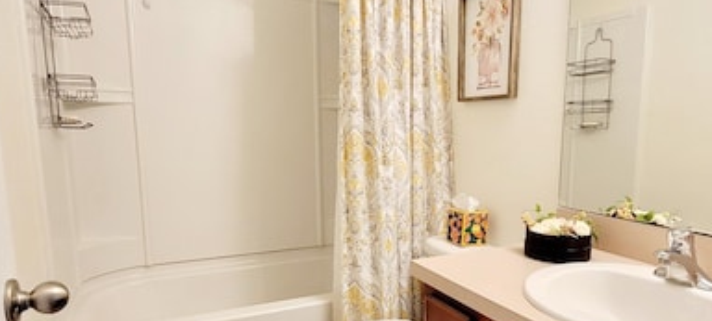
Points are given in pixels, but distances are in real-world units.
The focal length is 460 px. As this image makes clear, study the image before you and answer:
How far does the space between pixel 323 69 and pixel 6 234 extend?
2.19 m

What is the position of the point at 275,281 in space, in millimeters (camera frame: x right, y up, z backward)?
(-466, -724, -2756)

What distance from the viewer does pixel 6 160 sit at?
47.9 inches

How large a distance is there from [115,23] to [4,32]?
45.2 inches

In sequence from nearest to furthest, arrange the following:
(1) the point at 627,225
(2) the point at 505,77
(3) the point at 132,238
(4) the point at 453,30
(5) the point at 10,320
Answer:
1. (5) the point at 10,320
2. (1) the point at 627,225
3. (2) the point at 505,77
4. (4) the point at 453,30
5. (3) the point at 132,238

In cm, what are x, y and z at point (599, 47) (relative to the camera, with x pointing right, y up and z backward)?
(77, 35, -138)

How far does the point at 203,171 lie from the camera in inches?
103

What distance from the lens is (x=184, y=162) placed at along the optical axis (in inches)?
101

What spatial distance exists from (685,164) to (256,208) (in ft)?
7.12

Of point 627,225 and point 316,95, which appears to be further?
point 316,95

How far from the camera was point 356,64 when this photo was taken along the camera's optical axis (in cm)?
189

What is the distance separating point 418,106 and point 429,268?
3.19 feet

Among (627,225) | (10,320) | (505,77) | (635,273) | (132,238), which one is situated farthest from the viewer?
(132,238)

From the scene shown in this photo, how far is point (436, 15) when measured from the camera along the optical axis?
6.71 feet

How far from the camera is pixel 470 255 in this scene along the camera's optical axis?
4.26 feet

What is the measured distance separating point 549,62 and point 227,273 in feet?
6.66

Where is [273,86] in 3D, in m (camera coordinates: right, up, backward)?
(-0.45, 0.41, -2.71)

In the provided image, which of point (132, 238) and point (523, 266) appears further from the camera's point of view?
point (132, 238)

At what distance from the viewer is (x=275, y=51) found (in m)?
2.70

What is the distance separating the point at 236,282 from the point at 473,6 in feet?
6.36

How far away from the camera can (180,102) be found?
2537mm

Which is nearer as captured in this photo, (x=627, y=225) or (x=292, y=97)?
(x=627, y=225)

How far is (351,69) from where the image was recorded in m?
1.90
